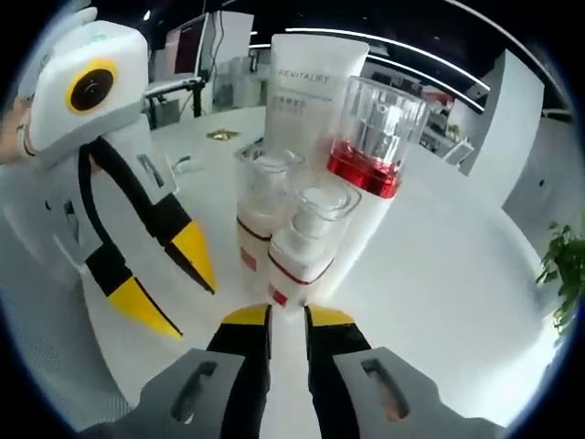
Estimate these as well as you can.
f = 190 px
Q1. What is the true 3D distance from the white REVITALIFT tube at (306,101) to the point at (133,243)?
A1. 22.7 centimeters

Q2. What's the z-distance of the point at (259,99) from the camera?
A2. 308.8 centimeters

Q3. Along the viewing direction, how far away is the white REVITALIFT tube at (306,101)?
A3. 9.2 centimeters

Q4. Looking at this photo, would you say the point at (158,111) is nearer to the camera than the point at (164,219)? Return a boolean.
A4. false

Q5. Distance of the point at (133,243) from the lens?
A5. 17.2 centimeters

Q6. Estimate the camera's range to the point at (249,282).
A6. 14.6 centimeters

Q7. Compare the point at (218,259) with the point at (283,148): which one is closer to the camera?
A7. the point at (283,148)

